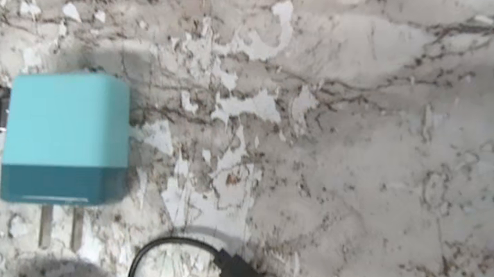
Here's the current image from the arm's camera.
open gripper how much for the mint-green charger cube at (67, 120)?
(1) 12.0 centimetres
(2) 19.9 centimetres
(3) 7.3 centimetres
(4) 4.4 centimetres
4
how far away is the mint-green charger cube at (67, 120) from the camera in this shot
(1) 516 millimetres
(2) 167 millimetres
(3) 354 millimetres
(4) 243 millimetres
2
